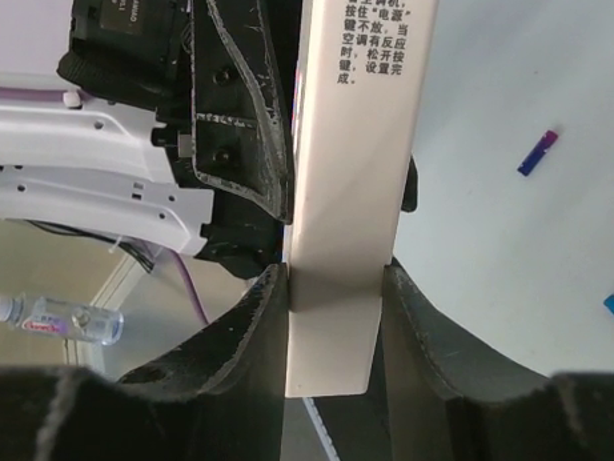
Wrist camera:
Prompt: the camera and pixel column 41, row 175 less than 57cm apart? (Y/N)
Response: Y

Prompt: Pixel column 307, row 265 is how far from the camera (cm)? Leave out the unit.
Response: 14.2

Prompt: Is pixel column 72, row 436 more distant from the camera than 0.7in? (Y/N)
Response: Y

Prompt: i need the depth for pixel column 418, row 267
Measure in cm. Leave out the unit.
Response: 49.1

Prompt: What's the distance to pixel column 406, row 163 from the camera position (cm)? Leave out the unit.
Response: 13.3

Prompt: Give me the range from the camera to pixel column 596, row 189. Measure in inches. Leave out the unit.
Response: 15.4

